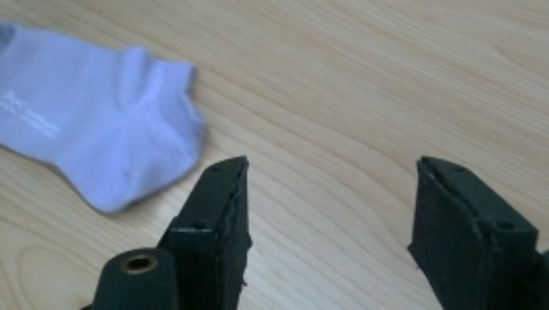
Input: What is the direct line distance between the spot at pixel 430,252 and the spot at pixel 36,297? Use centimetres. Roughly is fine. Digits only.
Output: 17
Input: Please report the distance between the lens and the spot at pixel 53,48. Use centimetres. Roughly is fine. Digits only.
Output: 27
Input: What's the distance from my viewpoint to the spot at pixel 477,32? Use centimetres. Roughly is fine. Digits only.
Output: 24
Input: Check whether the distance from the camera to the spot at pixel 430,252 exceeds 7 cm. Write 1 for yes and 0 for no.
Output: 1
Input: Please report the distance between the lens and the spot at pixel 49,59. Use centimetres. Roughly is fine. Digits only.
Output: 27
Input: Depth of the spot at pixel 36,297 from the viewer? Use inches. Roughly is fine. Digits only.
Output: 7
